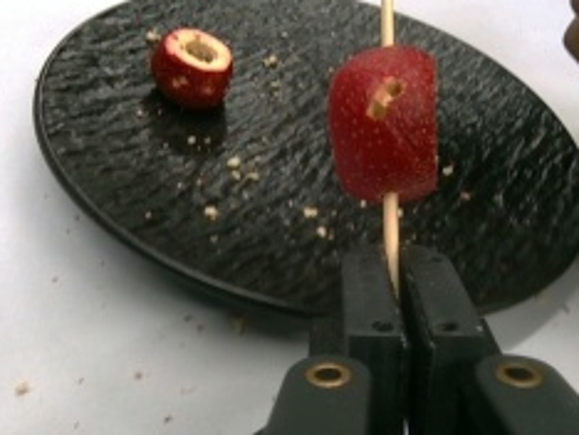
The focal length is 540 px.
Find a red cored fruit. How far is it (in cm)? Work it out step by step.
Location: (191, 60)
Edge pixels: (155, 56), (228, 80)
Size in the image = √((228 - 155)² + (80 - 56)²) = 77 px
True size ≈ 2.7 cm
Distance from the camera = focal length · true size / size in the image = 540 · 2.7 / 77 = 18.9 cm
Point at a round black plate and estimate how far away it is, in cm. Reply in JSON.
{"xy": [157, 164], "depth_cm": 17.7}
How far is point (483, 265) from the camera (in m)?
0.172
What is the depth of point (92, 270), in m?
0.160
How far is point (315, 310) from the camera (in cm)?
13.8
